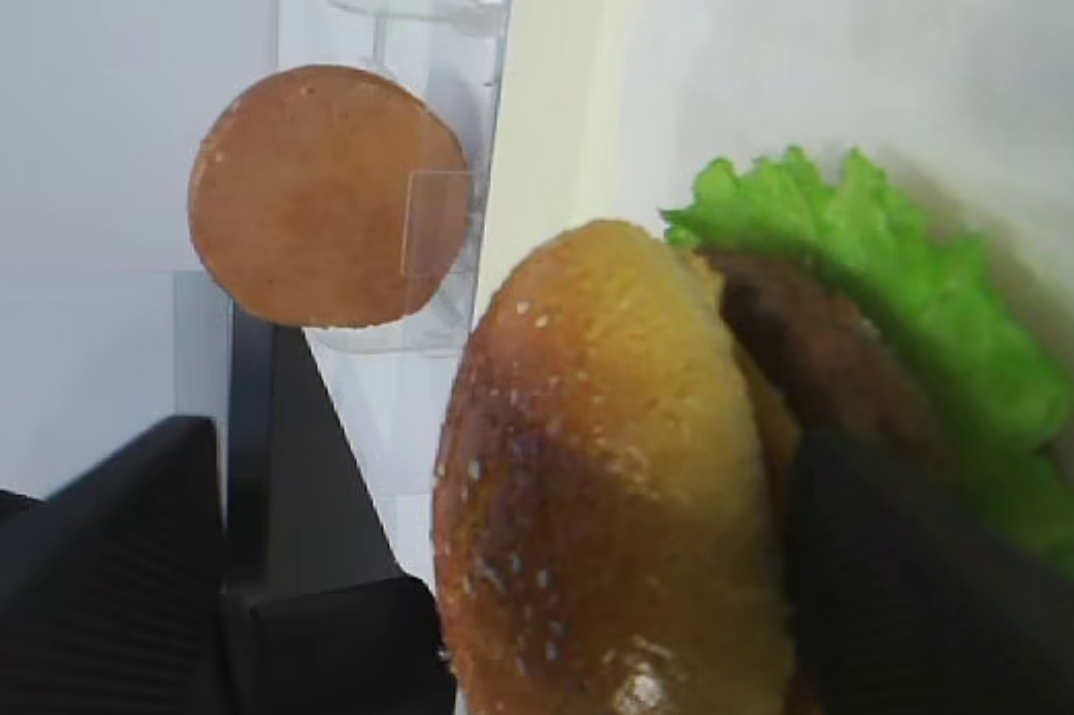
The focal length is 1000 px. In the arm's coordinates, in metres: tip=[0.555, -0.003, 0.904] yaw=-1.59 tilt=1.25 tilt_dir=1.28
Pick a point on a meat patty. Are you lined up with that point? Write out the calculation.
Meat patty: at (840, 380)
Spot straight below the gripper: (592, 464)
Error right in the image ~ 0.003 m
Error up in the image ~ 0.009 m
Image right, in the arm's axes = (cos(yaw), sin(yaw)) = (cos(-1.59), sin(-1.59)) = (-0.019, -1.000)
Image up, in the arm's axes = (-sin(yaw), cos(yaw)) = (1.000, -0.019)
Move = error right * image right + error up * image up = 0.003 * (-0.019, -1.000) + 0.009 * (1.000, -0.019) = (0.009, -0.003) m
New position = tip + move = (0.555, -0.003) + (0.009, -0.003) = (0.564, -0.006) m
Length of the move = sqrt(0.009**2 + (-0.003)**2) = 0.009 m
Lined up (within 0.02 m)? 0.009 < 0.02, so yes
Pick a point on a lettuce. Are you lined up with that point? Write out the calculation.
Lettuce: at (1000, 398)
Spot straight below the gripper: (592, 464)
Error right in the image ~ 0.014 m
Error up in the image ~ 0.008 m
Image right, in the arm's axes = (cos(yaw), sin(yaw)) = (cos(-1.59), sin(-1.59)) = (-0.019, -1.000)
Image up, in the arm's axes = (-sin(yaw), cos(yaw)) = (1.000, -0.019)
Move = error right * image right + error up * image up = 0.014 * (-0.019, -1.000) + 0.008 * (1.000, -0.019) = (0.008, -0.014) m
New position = tip + move = (0.555, -0.003) + (0.008, -0.014) = (0.563, -0.017) m
Length of the move = sqrt(0.008**2 + (-0.014)**2) = 0.016 m
Lined up (within 0.02 m)? 0.016 < 0.02, so yes
